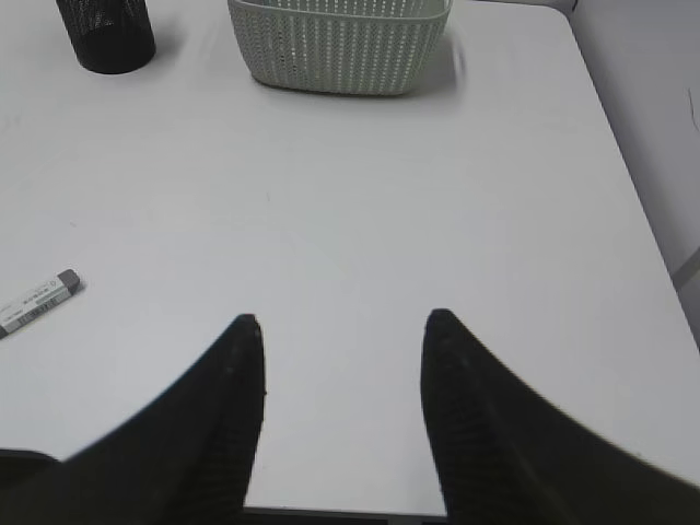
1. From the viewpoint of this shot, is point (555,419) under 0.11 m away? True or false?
true
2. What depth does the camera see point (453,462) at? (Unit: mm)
98 mm
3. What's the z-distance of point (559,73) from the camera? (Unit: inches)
22.0 in
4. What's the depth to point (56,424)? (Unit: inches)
12.6 in
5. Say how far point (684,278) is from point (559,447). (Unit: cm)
41.9 cm
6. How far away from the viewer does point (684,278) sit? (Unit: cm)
42.0 cm
